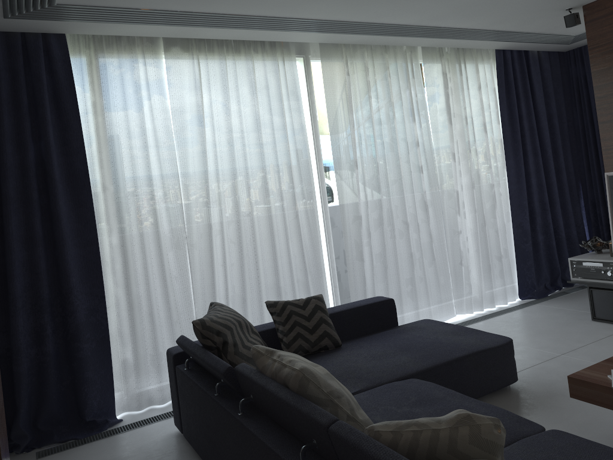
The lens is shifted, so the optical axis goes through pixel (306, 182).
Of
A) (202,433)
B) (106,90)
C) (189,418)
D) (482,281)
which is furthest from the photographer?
(482,281)

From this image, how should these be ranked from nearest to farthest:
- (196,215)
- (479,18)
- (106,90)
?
(106,90), (196,215), (479,18)

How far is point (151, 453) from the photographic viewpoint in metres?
2.94

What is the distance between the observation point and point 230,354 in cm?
275

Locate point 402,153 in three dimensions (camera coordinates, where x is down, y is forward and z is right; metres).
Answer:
(-0.27, 4.79, 0.87)

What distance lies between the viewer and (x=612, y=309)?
4209 mm

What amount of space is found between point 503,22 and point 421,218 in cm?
182

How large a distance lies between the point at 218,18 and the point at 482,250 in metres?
3.32

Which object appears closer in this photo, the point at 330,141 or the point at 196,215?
the point at 196,215

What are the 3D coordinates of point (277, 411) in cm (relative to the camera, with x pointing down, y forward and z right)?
(86, 200, -11)

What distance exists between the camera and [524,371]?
347cm

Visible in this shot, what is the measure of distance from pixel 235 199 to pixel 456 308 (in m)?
2.38

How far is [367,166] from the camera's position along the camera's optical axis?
15.1 feet

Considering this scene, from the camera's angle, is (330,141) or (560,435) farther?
(330,141)

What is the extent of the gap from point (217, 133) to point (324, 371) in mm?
2378

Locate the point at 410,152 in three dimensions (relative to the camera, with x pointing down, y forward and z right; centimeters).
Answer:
(-28, 483, 95)

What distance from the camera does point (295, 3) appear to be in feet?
11.2

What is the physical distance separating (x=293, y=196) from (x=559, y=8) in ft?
8.53

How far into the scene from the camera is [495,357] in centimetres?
313

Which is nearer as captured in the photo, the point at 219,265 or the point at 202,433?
the point at 202,433

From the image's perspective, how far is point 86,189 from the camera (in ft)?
11.4

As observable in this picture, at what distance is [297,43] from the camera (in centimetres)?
447

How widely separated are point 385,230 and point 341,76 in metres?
1.38
